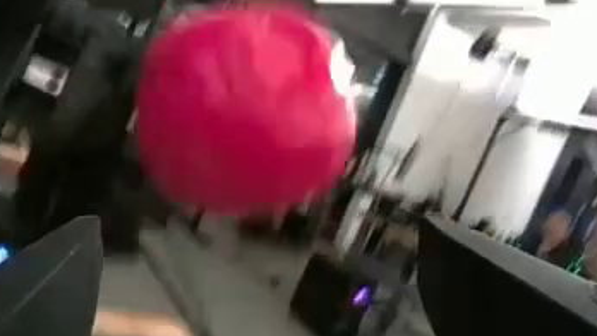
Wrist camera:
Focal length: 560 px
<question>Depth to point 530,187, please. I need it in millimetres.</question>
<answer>4461 mm</answer>
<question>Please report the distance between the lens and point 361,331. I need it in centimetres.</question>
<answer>386.6 cm</answer>
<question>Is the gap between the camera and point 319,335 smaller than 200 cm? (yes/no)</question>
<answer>no</answer>
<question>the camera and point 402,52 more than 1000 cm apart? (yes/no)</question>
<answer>no</answer>
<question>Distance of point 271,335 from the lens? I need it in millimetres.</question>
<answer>3293 mm</answer>
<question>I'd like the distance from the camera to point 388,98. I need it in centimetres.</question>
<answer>476.4 cm</answer>
